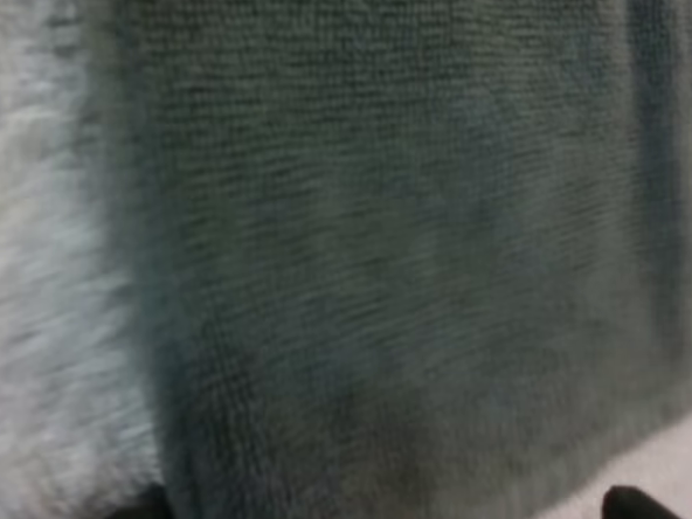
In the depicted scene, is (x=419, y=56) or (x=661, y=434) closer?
(x=419, y=56)

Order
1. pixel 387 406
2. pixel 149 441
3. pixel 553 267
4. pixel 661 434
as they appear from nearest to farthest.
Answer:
pixel 149 441
pixel 387 406
pixel 553 267
pixel 661 434

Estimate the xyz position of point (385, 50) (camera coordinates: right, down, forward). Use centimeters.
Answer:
(1.0, -5.3, 18.2)

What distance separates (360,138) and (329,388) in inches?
2.78

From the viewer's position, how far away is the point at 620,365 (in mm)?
275

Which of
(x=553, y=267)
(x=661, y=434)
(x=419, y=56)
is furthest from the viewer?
(x=661, y=434)

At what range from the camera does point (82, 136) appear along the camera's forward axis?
132mm

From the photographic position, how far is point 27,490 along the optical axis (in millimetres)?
129

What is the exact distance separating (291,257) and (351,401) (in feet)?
0.14

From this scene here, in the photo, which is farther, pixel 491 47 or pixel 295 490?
pixel 491 47

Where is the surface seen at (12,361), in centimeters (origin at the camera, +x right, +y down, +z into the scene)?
(-5.8, 1.8, 12.6)

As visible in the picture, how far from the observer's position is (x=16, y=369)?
0.416ft

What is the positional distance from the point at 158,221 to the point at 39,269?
0.080 feet

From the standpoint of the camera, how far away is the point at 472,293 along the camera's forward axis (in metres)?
0.21

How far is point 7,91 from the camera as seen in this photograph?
0.12m

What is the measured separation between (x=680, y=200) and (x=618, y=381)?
8.5 cm

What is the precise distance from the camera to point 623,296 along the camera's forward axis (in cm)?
27.3

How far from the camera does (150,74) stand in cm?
14.0

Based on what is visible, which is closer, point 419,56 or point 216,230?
point 216,230

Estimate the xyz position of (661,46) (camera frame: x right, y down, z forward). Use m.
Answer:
(0.123, -0.084, 0.280)

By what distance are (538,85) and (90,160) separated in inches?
5.83

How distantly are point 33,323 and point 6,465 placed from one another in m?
0.03

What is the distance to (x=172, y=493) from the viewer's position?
0.11 meters
